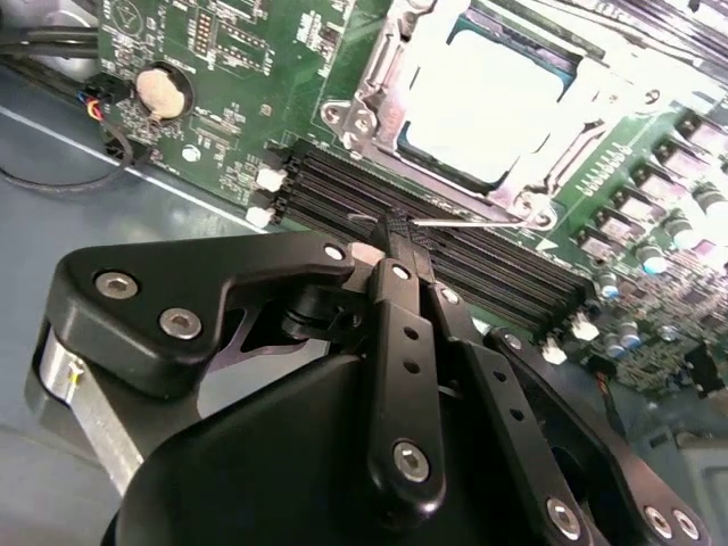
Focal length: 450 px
Input: Report the depth value at the point at (296, 400).
Output: approximately 2.9 inches
Input: depth of the point at (87, 398)
Output: approximately 2.7 inches
Input: Taking the point at (314, 455) as the closer one, how much farther is the point at (668, 179)?
Output: approximately 3.6 inches
Input: From where this photo was taken, how far away is the point at (74, 81)?
Output: approximately 8.2 inches
